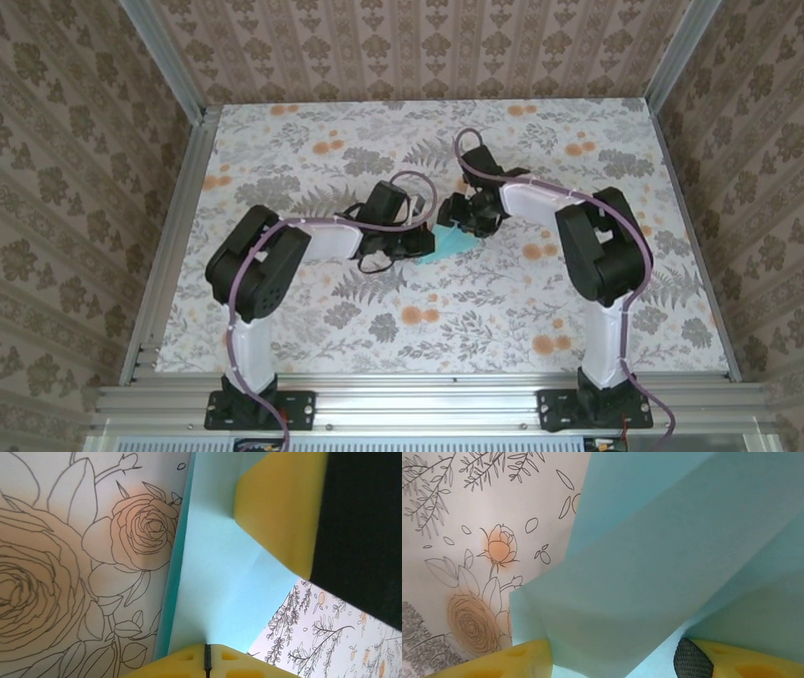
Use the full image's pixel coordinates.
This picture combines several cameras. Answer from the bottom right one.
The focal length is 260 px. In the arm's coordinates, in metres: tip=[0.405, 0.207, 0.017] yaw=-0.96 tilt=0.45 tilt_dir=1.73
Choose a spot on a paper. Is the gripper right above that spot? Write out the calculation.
Paper: pixel (669, 544)
Going straight down, the gripper lands at: (620, 649)
Gap right in the picture ~ 0.016 m
Gap up in the picture ~ 0.040 m
Picture right, in the arm's axes = (cos(yaw), sin(yaw)) = (cos(-0.96), sin(-0.96)) = (0.574, -0.819)
Picture up, in the arm's axes = (-sin(yaw), cos(yaw)) = (0.819, 0.574)
Move = gap right * picture right + gap up * picture up = 0.016 * (0.574, -0.819) + 0.040 * (0.819, 0.574) = (0.042, 0.010) m
Goal = tip + move = (0.405, 0.207) + (0.042, 0.010) = (0.447, 0.217) m
Length of the move = sqrt(0.042**2 + 0.010**2) = 0.043 m
Lined up (within 0.02 m)? 0.043 >= 0.02, so no
